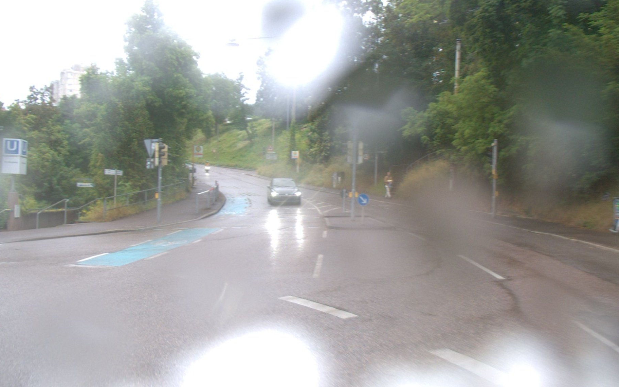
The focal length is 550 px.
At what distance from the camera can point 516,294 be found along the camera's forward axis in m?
7.97

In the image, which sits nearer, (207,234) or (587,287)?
(587,287)

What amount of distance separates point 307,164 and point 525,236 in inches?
1939

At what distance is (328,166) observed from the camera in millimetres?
56302

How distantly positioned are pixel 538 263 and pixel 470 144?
1706 centimetres

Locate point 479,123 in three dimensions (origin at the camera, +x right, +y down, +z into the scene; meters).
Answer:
(8.03, -3.18, 25.80)

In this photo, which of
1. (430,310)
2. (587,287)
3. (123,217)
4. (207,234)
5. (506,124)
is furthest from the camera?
(506,124)

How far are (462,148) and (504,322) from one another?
21802mm

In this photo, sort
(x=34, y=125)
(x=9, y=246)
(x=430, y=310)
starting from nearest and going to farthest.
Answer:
(x=430, y=310) → (x=9, y=246) → (x=34, y=125)

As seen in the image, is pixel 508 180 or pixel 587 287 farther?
pixel 508 180

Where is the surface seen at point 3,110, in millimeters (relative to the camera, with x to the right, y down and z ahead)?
(-37610, -9714, 68076)

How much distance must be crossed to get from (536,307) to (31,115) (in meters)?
76.1

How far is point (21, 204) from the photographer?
81.3ft

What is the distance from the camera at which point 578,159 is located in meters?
21.6

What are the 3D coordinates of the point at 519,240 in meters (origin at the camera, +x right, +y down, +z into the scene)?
(6.01, 1.28, 15.61)

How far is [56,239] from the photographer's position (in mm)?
16736

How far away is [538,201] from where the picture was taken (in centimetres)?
2424

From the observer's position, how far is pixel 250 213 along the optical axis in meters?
25.4

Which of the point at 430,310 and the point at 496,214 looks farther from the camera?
the point at 496,214

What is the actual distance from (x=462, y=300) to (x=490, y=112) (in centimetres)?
1888

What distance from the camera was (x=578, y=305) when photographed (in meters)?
7.18

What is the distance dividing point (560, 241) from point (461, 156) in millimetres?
15740

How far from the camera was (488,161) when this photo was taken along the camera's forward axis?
27.3m
